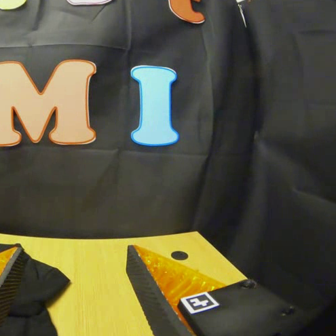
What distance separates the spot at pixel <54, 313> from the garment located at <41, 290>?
around 81 millimeters
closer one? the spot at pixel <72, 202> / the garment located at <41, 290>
the garment located at <41, 290>
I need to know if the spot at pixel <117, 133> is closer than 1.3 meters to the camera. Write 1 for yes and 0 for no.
1
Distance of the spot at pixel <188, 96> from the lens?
around 864 millimeters
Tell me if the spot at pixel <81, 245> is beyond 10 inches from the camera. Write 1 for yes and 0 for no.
1
